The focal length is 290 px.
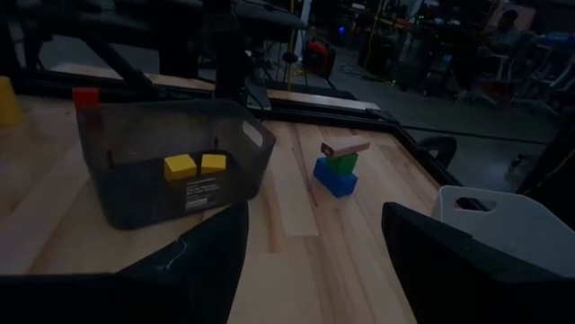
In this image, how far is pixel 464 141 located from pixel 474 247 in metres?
3.441

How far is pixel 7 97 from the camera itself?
397 mm

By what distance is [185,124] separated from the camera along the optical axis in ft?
1.330

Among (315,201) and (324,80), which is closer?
(315,201)

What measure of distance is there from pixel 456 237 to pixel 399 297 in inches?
10.06

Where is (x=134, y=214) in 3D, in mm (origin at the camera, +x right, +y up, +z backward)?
(-156, -52, -290)

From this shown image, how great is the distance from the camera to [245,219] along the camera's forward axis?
101 mm

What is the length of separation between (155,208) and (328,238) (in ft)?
0.632

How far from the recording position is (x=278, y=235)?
331 mm

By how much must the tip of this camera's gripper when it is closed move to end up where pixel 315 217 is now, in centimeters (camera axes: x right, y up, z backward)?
(2.2, -5.0, -25.9)

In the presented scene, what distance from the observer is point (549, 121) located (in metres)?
4.223

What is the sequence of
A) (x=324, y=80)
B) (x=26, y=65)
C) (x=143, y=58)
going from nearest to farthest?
1. (x=26, y=65)
2. (x=143, y=58)
3. (x=324, y=80)

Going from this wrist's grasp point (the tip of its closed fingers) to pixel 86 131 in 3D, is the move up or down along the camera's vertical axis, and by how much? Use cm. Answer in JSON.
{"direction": "up", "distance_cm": 5.2}

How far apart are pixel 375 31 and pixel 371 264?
4.840 metres

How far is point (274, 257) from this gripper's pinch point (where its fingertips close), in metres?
0.212

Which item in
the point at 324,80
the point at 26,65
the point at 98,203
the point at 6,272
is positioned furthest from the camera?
the point at 324,80

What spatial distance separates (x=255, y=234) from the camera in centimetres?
32.6

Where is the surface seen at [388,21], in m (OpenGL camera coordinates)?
(1.511, 2.172, -4.442)

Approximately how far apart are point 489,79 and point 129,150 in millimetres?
5299

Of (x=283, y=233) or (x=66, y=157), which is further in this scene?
(x=66, y=157)

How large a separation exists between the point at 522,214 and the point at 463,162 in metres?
2.570

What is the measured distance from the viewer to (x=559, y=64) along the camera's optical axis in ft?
13.114

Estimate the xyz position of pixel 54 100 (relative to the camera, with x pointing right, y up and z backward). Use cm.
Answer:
(-39.7, 10.5, -48.4)

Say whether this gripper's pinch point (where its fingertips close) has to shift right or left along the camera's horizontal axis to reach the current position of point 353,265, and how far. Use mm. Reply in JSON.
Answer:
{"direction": "right", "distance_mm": 58}

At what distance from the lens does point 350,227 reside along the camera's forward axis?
0.366 metres

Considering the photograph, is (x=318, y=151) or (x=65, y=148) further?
(x=318, y=151)

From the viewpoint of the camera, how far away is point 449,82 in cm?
431.5
